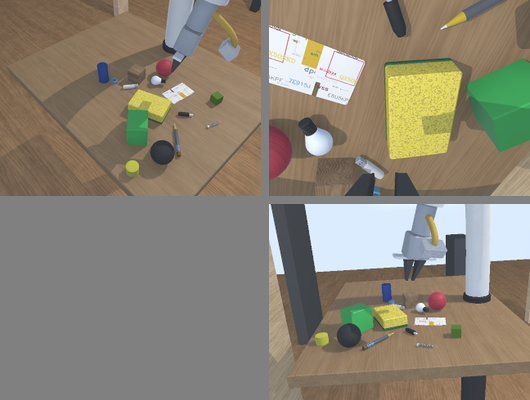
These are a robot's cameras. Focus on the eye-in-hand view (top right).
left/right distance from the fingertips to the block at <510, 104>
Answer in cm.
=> Right by 10.8 cm
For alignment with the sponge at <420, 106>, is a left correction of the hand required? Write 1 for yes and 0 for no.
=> 0
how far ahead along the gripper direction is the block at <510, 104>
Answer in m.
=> 0.090 m
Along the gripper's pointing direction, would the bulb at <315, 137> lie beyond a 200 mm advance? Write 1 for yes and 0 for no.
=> 0
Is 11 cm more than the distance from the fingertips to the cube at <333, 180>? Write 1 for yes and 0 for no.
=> 0
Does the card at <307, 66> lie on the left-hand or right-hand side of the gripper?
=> Left
